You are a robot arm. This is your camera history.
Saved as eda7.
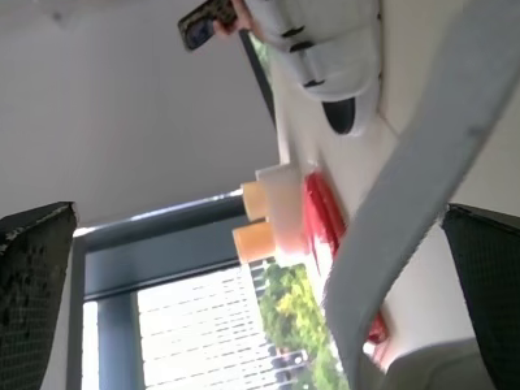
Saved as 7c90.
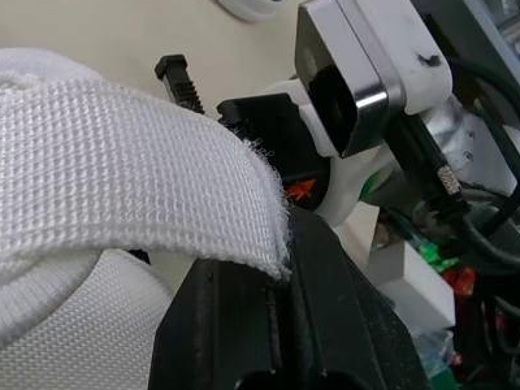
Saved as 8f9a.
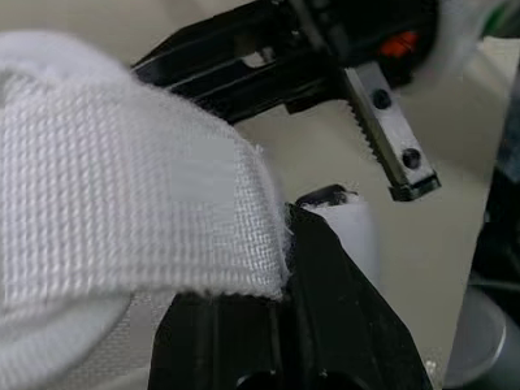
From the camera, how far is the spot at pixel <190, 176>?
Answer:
6.2 cm
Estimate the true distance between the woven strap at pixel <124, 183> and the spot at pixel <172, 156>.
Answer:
0.7 cm
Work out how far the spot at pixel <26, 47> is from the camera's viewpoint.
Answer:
6.9 cm
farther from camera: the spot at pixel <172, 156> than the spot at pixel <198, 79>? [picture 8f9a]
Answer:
no
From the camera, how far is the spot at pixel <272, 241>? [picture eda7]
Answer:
71.1 cm
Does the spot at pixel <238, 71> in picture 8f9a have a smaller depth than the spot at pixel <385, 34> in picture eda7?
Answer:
yes
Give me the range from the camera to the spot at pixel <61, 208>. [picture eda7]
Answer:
9.1 cm
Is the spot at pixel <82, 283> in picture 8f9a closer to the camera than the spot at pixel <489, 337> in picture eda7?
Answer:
yes
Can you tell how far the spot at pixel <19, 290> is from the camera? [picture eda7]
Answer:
6.9 cm
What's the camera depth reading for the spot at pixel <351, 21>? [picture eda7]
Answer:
30.8 cm
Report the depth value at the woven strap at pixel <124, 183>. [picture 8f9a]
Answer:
5.7 cm
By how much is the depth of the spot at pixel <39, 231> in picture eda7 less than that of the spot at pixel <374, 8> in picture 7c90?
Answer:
6.6 cm
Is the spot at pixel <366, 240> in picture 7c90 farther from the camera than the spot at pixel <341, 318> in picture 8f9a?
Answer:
yes
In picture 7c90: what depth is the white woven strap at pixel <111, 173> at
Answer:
6.0 cm
